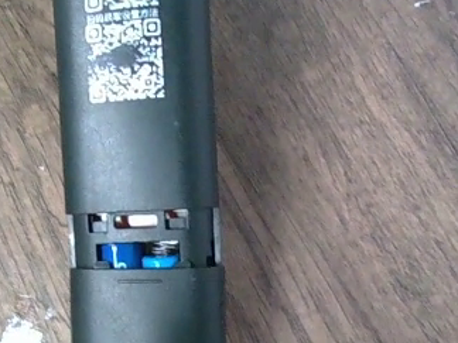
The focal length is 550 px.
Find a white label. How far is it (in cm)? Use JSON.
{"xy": [125, 43], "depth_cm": 13.2}
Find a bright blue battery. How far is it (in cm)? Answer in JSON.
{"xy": [149, 261], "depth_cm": 13.5}
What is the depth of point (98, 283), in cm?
13.2
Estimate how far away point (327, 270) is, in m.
0.163
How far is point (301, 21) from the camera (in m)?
0.190
